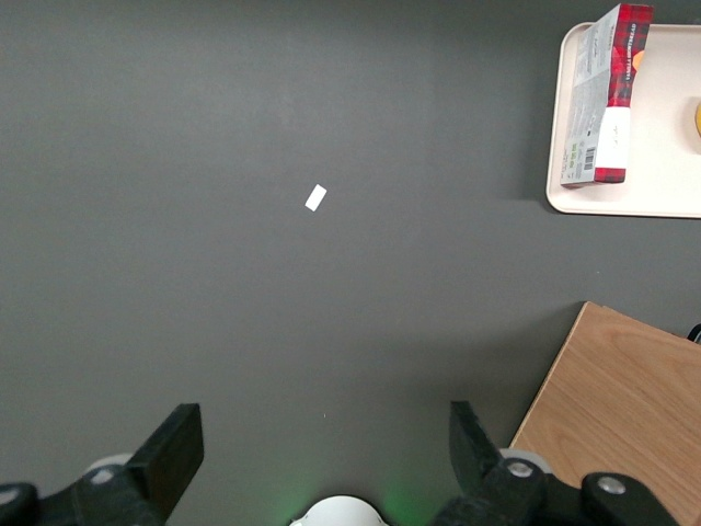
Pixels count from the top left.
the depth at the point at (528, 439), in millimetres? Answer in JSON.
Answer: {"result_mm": 645}
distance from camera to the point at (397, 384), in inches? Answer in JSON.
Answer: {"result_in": 27.0}
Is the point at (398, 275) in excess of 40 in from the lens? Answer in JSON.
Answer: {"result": false}
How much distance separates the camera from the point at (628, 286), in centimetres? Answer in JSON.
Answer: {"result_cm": 65.7}
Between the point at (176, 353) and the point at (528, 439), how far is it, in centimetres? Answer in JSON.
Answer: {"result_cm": 56.9}
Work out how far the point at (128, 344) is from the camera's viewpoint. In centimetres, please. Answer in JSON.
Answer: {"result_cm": 68.7}
